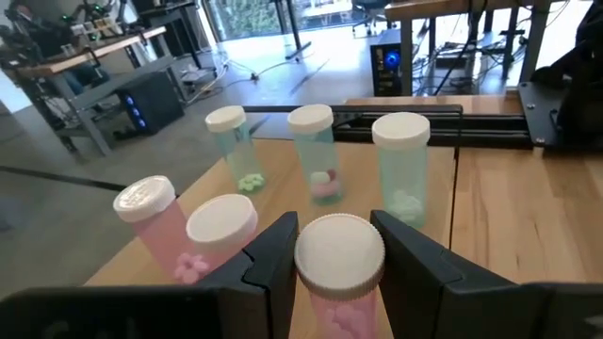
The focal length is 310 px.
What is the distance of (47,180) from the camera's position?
260.2cm

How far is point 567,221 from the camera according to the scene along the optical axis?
32.1 cm

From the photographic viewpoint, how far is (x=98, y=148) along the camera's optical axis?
2922 millimetres

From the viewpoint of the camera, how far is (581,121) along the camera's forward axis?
1.294 ft

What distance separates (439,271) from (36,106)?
143.92 inches

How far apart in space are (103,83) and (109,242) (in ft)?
5.95

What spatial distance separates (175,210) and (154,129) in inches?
126.27

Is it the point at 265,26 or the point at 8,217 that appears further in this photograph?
the point at 265,26

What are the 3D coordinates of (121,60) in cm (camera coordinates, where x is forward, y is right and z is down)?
(312.1, -189.6, -115.5)

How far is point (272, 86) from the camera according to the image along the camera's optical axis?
338.0 cm

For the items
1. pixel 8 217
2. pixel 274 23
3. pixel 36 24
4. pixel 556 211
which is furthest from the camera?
pixel 274 23

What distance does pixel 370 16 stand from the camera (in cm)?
372.9

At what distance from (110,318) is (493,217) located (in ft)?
1.29

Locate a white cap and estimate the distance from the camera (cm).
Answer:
[340, 282], 7.7 cm

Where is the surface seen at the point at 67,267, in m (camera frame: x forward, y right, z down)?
(1.646, -1.294, 0.521)

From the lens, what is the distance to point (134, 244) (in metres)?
0.21

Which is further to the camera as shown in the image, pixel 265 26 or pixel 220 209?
pixel 265 26

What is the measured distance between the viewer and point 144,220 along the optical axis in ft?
0.46
